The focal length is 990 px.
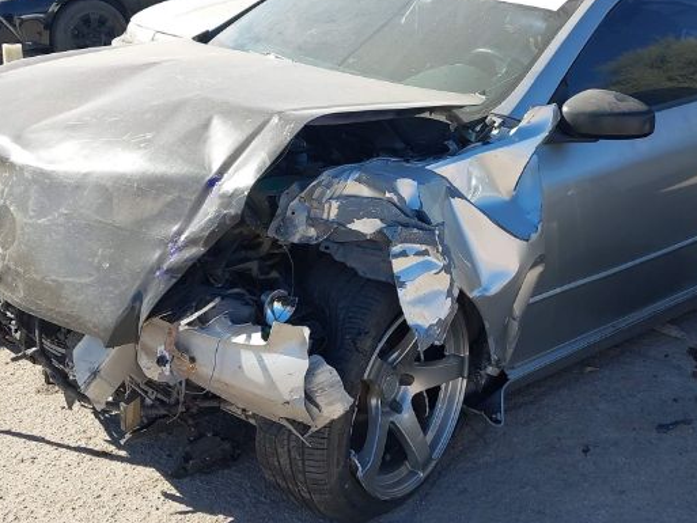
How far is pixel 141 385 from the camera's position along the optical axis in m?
2.91

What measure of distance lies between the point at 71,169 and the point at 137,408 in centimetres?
72

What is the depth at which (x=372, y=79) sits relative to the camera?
3601 millimetres

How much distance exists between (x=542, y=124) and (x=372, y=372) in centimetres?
98

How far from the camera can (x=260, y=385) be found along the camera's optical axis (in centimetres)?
259

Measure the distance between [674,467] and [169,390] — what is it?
1.82 meters

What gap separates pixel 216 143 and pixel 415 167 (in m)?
0.57

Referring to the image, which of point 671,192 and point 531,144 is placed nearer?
point 531,144

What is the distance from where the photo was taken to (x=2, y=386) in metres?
3.90

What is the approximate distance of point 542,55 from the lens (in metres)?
3.48

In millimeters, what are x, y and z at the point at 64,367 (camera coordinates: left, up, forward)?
(883, -329, 3150)

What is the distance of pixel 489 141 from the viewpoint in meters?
3.13

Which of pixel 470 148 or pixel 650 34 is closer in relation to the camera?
pixel 470 148

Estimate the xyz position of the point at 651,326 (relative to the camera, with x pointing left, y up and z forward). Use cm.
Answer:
(-127, -27, 406)

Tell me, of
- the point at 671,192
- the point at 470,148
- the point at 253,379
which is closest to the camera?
the point at 253,379

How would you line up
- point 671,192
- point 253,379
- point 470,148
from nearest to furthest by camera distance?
point 253,379
point 470,148
point 671,192

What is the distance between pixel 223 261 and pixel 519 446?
1382 mm

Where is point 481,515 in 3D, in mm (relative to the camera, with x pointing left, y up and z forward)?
(-430, -818, 3177)

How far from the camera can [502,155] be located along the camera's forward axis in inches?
120

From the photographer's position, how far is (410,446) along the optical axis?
3.17m

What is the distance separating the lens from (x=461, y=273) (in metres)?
2.86

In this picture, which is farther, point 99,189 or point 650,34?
point 650,34

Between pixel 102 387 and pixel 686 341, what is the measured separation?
2.77 m
